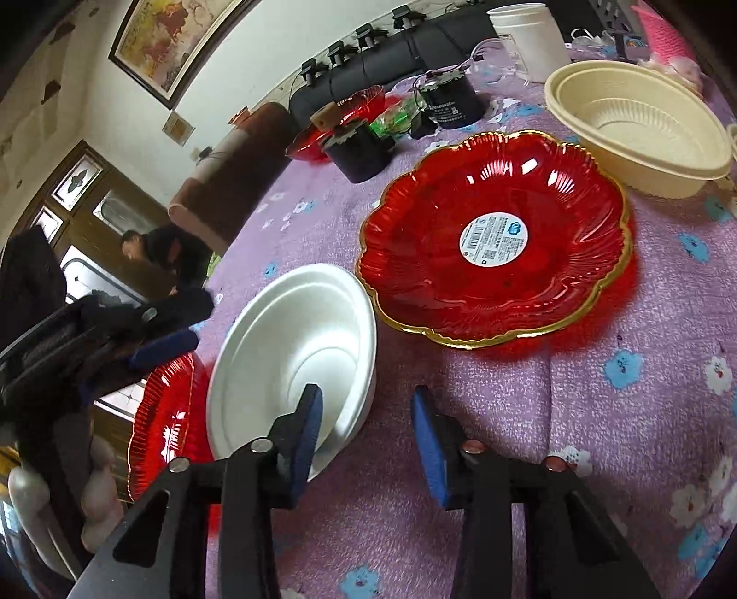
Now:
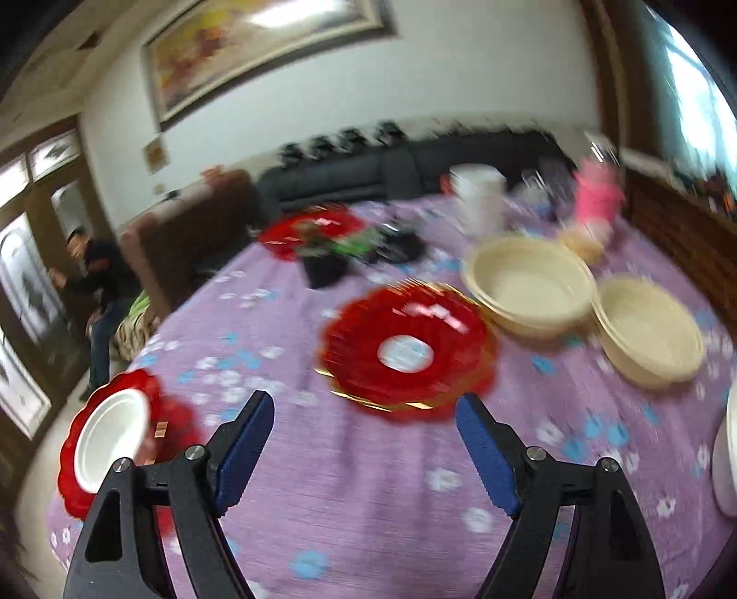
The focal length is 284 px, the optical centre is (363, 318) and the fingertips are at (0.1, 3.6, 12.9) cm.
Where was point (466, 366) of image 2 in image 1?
[595, 249]
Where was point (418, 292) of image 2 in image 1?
[490, 145]
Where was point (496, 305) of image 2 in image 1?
[615, 144]
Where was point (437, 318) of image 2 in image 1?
[529, 176]
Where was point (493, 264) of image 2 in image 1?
[582, 97]
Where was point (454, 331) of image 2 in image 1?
[561, 192]
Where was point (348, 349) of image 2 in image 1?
[402, 246]
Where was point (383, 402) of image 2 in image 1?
[471, 330]
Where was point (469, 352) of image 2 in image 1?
[593, 223]
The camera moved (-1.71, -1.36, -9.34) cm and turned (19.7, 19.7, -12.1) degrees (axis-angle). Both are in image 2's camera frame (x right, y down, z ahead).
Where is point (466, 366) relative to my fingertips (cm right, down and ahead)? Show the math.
Match in image 1: (595, 249)
Lens distortion: too large to triangulate
Estimated depth ≈ 22.1 cm
Right of the camera ≈ 8.4 cm
Down from the camera ≈ 4.0 cm
From the fingertips = (right, down, depth) - fingertips = (8.4, 4.0, 22.1) - (0.1, 3.6, 12.9) = (8.3, 0.4, 9.2) cm
Is that point where the fingertips would close? no
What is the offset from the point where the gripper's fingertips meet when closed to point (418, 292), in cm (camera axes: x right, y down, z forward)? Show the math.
Match in image 1: (490, 145)
Lens distortion: too large to triangulate
Estimated depth ≈ 28.9 cm
Right of the camera = (x - centre x) * depth / focal length = (418 - 363) * 28.9 / 284 = 5.6 cm
Down from the camera = (y - centre y) * depth / focal length = (292 - 318) * 28.9 / 284 = -2.6 cm
From the fingertips = (right, down, depth) - fingertips = (5.6, -2.6, 28.9) - (0.1, 3.6, 12.9) = (5.5, -6.2, 16.0) cm
Is that point where the fingertips would close? no
